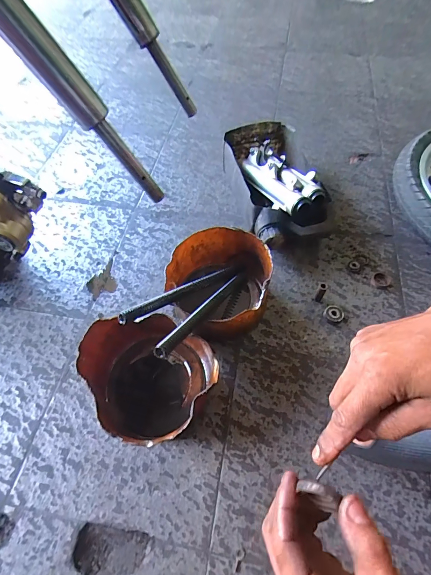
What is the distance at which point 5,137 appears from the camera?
3.126 ft

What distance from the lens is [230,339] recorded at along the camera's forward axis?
596 millimetres

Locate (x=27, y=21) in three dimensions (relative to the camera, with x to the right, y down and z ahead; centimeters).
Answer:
(-11.6, -16.4, 20.0)

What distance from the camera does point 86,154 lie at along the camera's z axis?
0.89m

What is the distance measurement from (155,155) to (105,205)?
21.9 centimetres

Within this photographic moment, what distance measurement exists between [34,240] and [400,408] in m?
0.76

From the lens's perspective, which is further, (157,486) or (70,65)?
(157,486)

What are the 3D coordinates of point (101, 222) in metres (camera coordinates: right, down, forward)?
(-0.265, -0.153, 0.758)

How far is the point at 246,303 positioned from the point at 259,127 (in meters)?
0.44

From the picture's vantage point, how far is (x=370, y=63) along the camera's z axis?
1.17 m

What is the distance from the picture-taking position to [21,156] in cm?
90.1

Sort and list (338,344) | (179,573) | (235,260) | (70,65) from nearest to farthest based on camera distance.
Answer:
(70,65) < (179,573) < (338,344) < (235,260)

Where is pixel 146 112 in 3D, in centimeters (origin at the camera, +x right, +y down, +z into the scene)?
(-21.3, -53.9, 100.0)

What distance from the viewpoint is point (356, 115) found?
961 millimetres

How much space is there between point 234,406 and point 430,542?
308mm

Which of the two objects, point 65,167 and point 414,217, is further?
point 65,167

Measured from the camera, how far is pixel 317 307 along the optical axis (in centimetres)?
62.5

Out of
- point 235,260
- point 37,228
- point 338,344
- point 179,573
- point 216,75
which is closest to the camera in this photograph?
point 179,573

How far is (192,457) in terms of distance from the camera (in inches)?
19.43

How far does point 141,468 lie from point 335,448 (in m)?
0.35

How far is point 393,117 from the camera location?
3.092 feet

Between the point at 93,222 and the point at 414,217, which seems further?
the point at 93,222

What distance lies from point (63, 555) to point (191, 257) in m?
0.48
